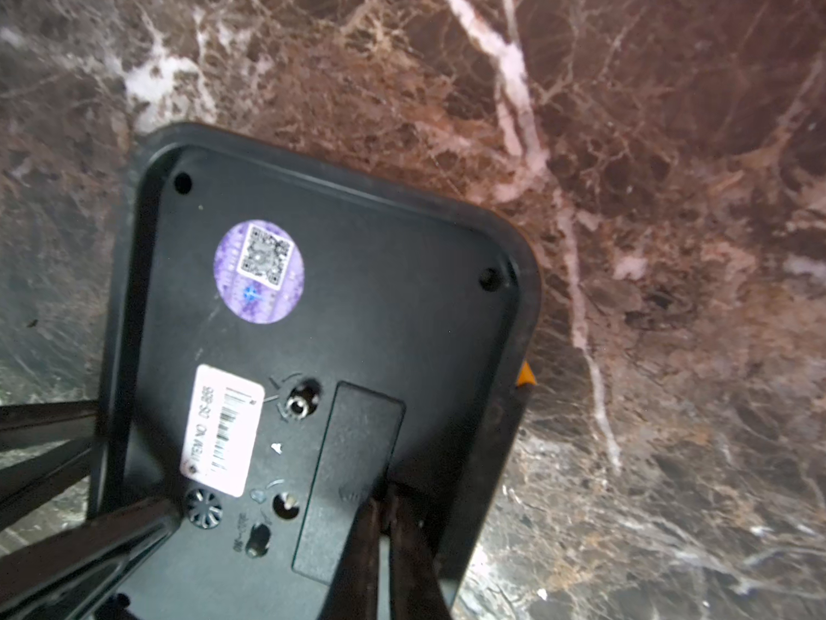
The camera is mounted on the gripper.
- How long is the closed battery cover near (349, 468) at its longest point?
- 2 in or so.
